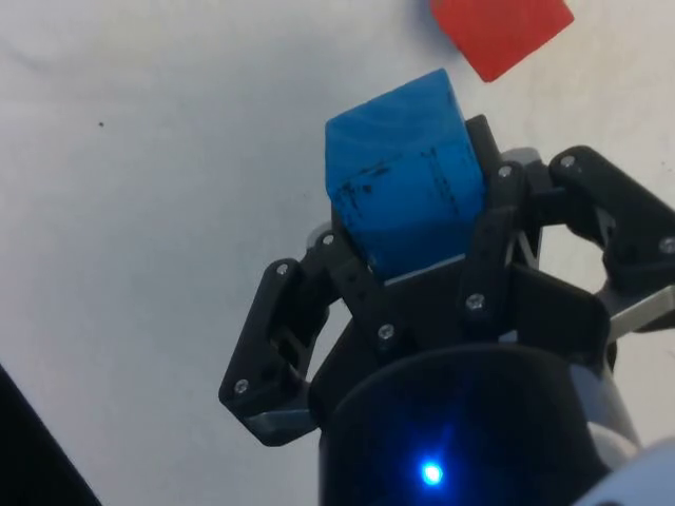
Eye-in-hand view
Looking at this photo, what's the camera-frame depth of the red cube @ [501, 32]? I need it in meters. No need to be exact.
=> 0.31 meters
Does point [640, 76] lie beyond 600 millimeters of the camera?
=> No
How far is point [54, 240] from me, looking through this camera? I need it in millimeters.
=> 454 millimeters
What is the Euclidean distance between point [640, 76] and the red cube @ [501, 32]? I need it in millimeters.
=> 112 millimeters
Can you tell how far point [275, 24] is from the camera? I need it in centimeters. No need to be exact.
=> 36 centimeters
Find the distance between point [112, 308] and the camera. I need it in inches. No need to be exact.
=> 19 inches
